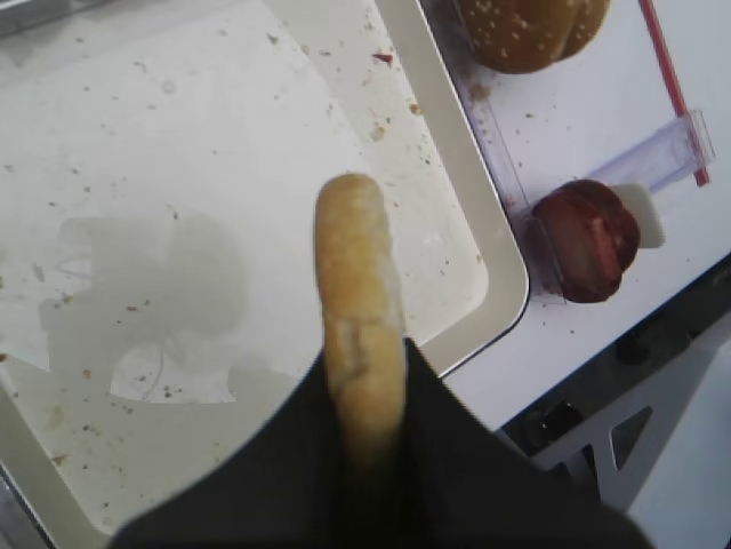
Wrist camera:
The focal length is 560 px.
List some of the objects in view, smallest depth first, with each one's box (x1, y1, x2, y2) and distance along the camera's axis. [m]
white tray: [0, 0, 528, 549], 0.254 m
sesame bun: [458, 0, 610, 73], 0.258 m
dark red food item: [533, 180, 640, 303], 0.274 m
red straw: [640, 0, 710, 186], 0.380 m
clear plastic container: [513, 110, 715, 303], 0.384 m

